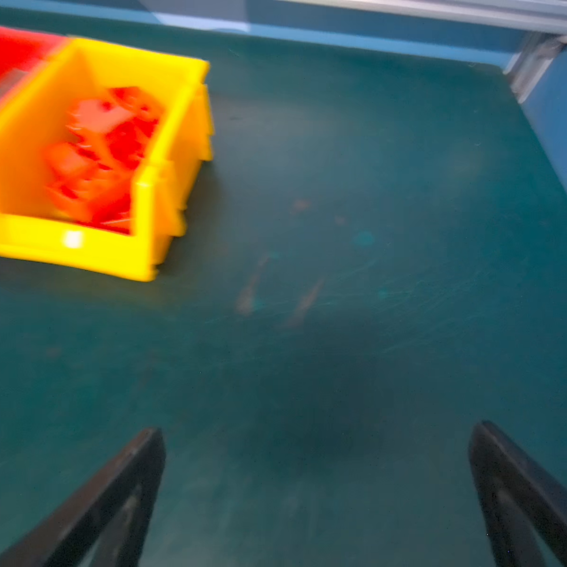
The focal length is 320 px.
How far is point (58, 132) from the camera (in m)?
0.257
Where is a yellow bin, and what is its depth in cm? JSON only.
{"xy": [15, 225], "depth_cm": 22.0}
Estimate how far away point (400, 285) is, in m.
0.277
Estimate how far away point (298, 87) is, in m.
0.407
